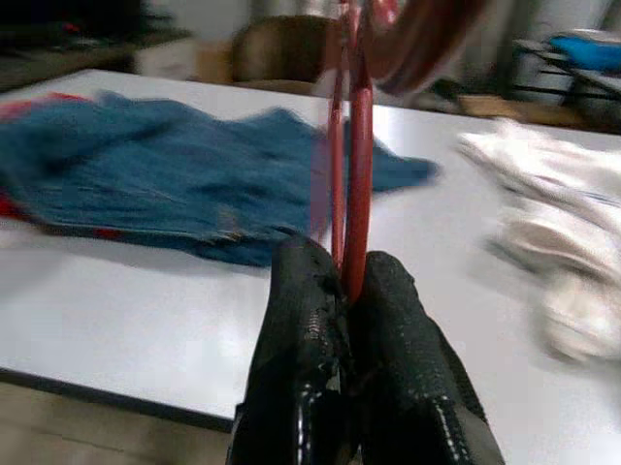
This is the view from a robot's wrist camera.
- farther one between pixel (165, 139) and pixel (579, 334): Pixel (165, 139)
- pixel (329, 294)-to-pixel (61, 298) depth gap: 20.1 cm
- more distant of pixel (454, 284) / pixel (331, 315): Pixel (454, 284)
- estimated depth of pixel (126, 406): 22.6 cm
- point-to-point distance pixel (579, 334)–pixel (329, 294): 27.1 cm
